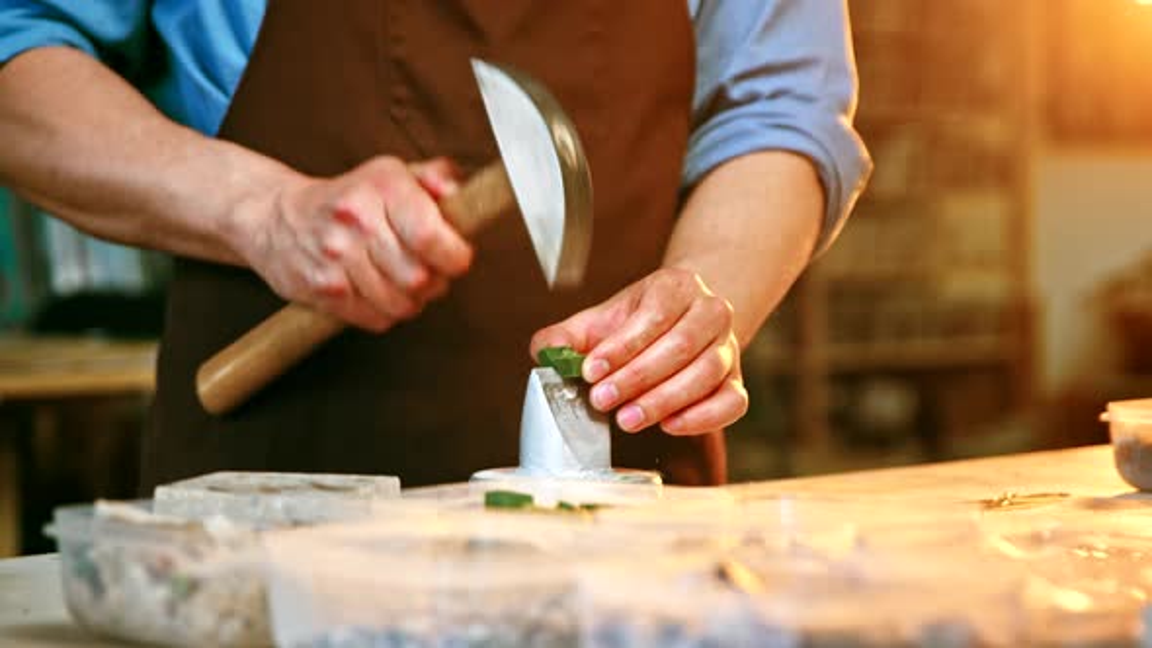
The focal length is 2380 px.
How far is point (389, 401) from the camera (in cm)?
159.1
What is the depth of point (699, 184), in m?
1.746
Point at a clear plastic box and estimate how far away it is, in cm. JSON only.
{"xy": [276, 496], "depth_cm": 115.0}
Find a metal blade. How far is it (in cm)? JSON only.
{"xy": [541, 168], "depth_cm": 134.2}
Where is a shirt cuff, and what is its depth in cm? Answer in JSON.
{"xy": [795, 139], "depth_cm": 170.8}
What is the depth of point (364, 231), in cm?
140.3
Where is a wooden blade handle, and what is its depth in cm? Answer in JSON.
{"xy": [325, 326], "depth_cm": 150.5}
